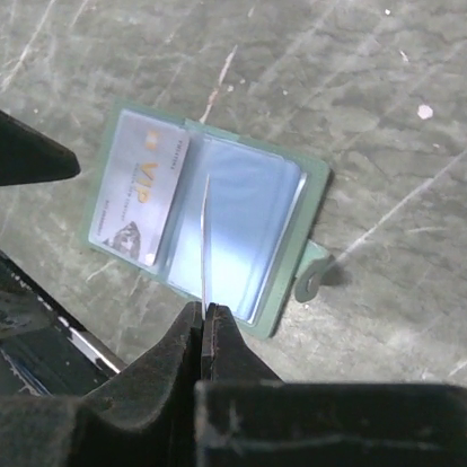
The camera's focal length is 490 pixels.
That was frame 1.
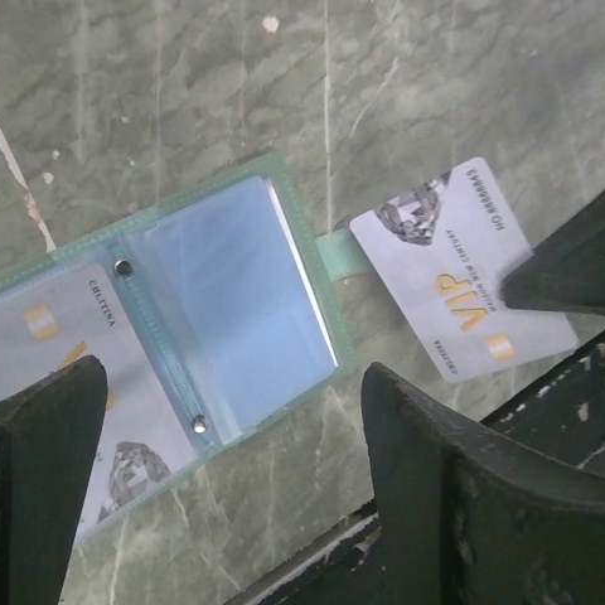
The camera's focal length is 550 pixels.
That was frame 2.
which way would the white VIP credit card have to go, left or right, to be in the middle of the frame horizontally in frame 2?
left

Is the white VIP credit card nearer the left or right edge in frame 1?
left

